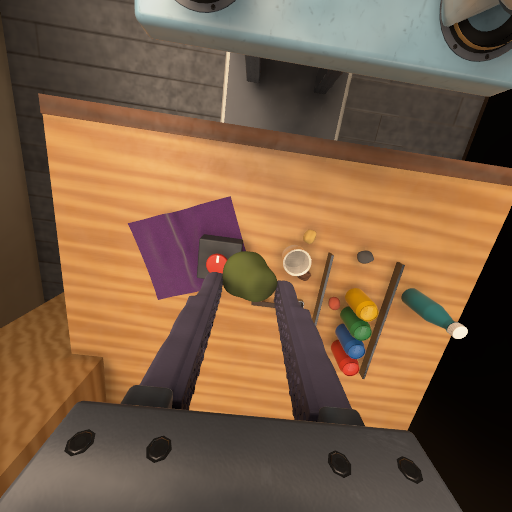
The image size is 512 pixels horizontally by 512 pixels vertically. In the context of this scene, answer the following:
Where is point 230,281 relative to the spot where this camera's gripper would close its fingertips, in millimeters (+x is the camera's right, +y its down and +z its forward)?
(-12, -6, -14)

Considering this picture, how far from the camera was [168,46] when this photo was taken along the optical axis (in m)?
1.159

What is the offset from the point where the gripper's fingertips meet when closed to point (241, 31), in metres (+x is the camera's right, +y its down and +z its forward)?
(-0.014, -0.318, 0.138)

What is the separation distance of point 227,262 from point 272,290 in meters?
0.036

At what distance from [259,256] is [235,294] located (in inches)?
1.23

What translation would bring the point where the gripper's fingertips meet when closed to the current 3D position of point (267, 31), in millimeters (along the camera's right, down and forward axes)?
(20, -317, 138)

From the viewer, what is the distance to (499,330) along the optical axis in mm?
1006

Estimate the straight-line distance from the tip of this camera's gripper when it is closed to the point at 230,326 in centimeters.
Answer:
59.7

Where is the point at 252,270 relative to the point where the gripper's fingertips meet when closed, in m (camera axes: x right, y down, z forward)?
(0.003, -0.013, -0.016)

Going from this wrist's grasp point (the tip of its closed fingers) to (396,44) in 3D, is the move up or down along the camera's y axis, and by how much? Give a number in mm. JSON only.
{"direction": "up", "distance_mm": 305}

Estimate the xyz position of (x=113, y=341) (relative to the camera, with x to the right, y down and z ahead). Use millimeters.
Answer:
(-454, 272, 739)

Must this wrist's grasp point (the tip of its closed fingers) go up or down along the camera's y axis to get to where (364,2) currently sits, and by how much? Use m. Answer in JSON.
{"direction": "up", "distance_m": 0.346}

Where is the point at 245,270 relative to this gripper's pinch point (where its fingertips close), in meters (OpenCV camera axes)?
(-0.002, -0.013, -0.017)

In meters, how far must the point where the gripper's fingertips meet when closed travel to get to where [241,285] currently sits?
0.018

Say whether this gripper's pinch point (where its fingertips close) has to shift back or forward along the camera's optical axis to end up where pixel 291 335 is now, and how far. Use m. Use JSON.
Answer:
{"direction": "back", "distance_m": 0.061}

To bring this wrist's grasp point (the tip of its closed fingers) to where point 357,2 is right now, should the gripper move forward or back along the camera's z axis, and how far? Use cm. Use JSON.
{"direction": "forward", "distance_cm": 13.0}

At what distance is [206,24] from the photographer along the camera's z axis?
302 mm

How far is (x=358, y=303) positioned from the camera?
23.96 inches

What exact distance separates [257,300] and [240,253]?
0.111ft

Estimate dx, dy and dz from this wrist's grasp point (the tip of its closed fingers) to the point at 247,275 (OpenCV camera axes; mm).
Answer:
(-1, -10, -18)
